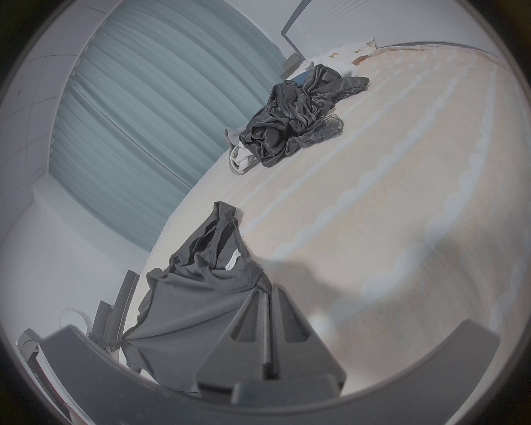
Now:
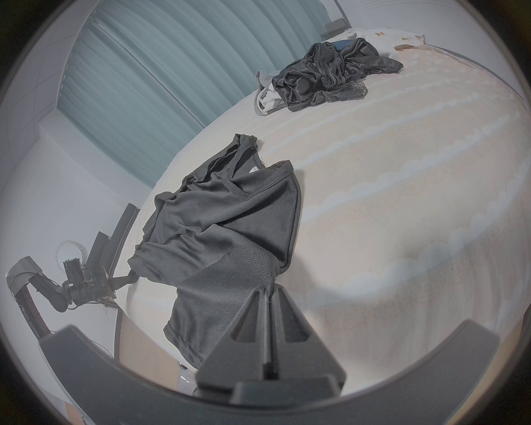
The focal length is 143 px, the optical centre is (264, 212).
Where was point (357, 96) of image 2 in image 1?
[334, 133]
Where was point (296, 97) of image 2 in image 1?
[267, 151]
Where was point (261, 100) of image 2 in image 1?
[234, 159]
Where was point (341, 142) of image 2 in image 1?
[333, 205]
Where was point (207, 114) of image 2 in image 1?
[192, 174]
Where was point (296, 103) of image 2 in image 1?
[269, 158]
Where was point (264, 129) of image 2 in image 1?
[243, 194]
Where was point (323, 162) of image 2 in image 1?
[317, 242]
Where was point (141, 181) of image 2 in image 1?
[138, 246]
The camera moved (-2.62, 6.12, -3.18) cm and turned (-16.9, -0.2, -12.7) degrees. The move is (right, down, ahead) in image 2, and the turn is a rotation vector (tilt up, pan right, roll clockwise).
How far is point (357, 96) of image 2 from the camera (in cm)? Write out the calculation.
Match in image 1: (334, 133)
Lens distortion: too large to triangulate
Estimated depth ≈ 18.4 cm
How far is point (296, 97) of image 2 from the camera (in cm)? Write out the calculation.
Match in image 1: (267, 151)
Lens distortion: too large to triangulate
Estimated depth ≈ 25.2 cm
